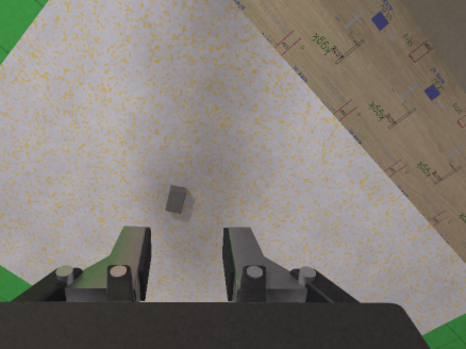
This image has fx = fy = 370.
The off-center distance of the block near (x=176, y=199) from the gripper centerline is 1.4 cm to the left.
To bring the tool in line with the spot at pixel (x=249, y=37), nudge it right.
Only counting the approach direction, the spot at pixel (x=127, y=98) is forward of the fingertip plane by 23.3 cm.
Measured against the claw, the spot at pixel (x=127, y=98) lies left.
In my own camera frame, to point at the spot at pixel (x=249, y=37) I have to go up.
